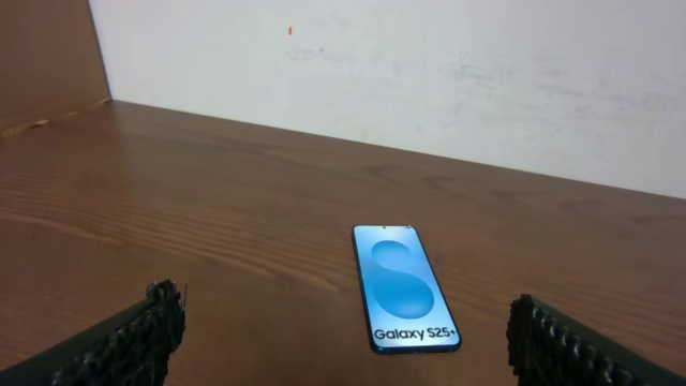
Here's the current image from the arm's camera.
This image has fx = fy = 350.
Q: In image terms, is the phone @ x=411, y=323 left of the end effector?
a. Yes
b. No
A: b
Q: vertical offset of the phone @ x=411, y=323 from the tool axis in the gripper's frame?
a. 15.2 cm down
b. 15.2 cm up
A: a
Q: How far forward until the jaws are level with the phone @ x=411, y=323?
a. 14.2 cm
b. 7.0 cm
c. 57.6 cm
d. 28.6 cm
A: a
